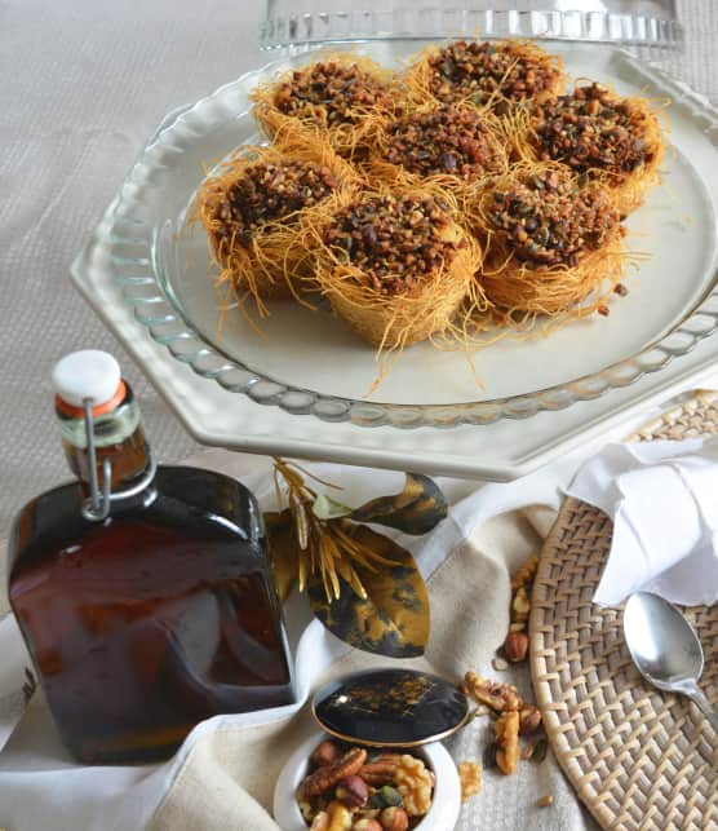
Give your best guess for how wide the gold leaf ornament at (381, 601) is. Measure in cm. Round it.

5

Give your best guess for how wide the kataifi pastry nest at (397, 265) is. Measure in cm. Round it.

7

Give your best guess for how wide the amber glass bottle at (141, 587) is. Measure in cm. Round it.

10

What's the camera depth reading for the pecan half at (333, 773)? Measure in cm. Round it.

72

Is the bottle cap at (87, 379) more than 3.8cm wide, edge to edge?

No.

how far is it the pecan half at (333, 773) to the kataifi pastry nest at (397, 265)
Measure in cm. Round it.

22

